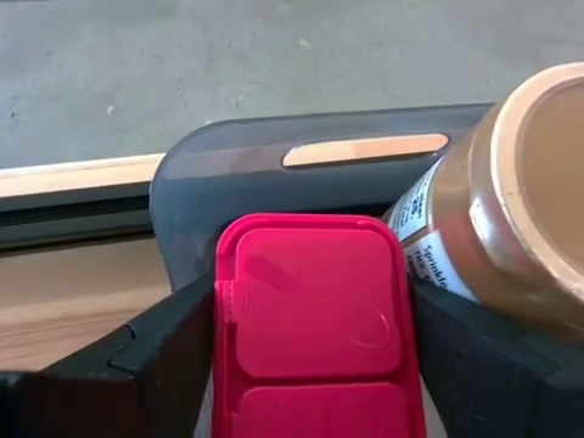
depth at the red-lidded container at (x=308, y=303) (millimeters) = 90
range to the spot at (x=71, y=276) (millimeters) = 163
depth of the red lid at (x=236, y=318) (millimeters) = 87
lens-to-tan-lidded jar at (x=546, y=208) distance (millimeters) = 78
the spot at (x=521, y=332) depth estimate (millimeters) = 73
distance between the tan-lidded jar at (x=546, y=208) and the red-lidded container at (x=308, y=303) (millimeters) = 52
